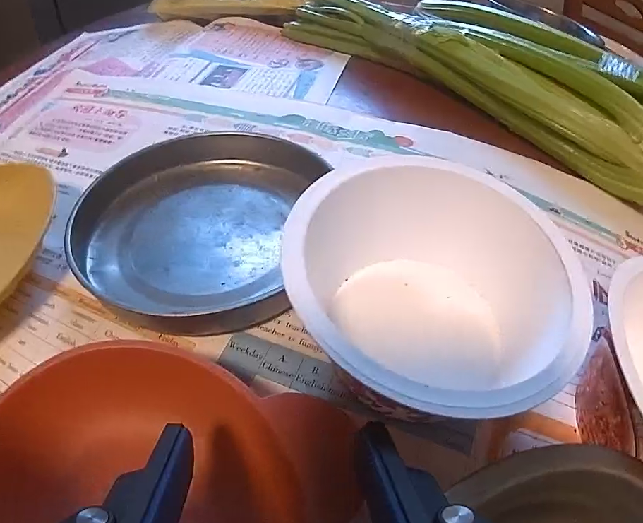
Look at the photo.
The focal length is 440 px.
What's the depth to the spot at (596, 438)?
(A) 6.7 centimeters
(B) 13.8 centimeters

B

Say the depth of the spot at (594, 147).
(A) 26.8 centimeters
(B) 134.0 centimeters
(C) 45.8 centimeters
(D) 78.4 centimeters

A

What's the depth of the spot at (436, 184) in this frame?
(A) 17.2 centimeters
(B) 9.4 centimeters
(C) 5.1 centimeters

A

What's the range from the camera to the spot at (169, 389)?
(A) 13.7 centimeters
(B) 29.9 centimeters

A

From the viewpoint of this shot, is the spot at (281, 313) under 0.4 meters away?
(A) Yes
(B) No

A

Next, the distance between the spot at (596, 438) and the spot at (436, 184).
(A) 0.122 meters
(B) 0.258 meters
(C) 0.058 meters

A

